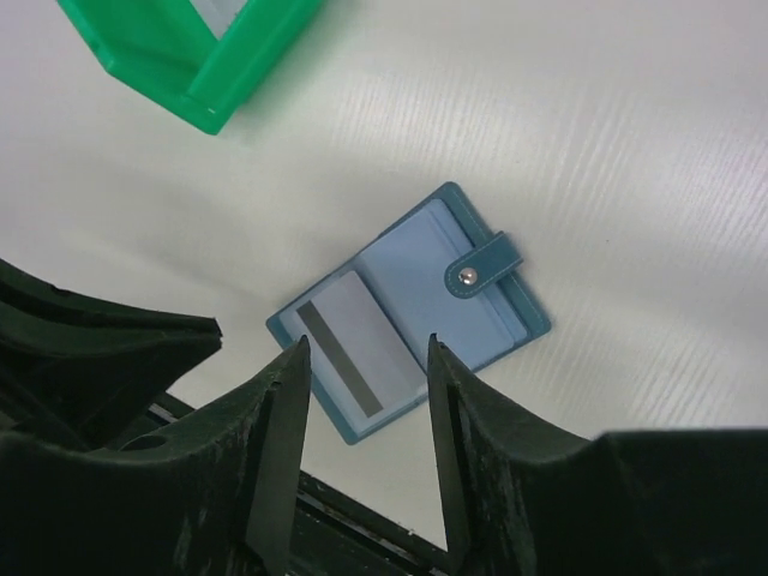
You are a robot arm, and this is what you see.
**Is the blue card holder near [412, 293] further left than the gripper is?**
No.

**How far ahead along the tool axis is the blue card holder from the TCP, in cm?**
10.8 cm.

